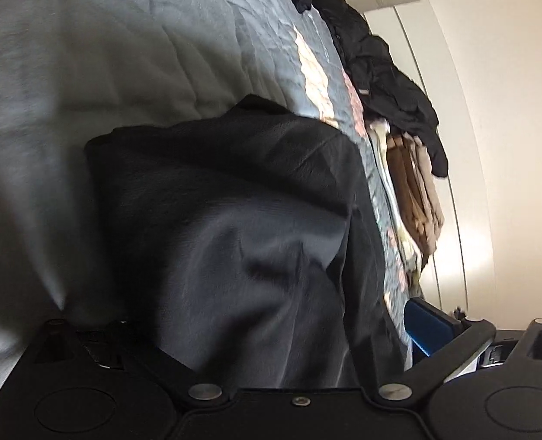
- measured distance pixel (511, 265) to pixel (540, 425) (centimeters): 190.7
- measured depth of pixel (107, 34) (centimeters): 12.7
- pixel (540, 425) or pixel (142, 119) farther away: pixel (142, 119)
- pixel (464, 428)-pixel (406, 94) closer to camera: pixel (464, 428)
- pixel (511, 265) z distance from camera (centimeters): 143.2
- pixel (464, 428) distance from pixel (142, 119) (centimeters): 16.8
